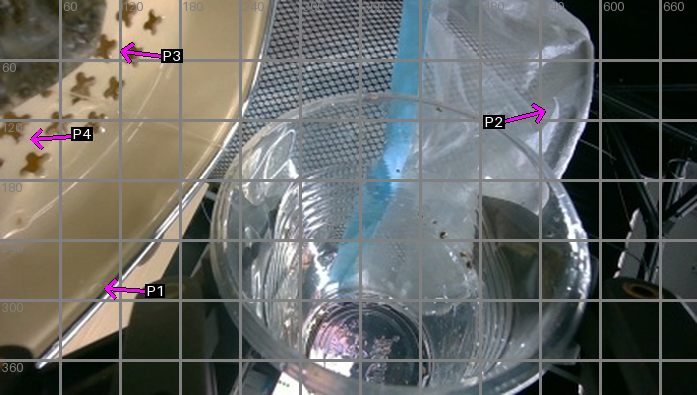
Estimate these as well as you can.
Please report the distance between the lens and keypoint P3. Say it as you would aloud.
Ten centimetres.
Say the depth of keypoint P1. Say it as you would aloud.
Nine centimetres.
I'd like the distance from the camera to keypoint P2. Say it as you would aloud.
Eighteen centimetres.
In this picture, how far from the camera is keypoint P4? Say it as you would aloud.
Eight centimetres.
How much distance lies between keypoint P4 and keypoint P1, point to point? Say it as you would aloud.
Four centimetres.
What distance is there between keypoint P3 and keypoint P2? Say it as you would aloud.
Eighteen centimetres.
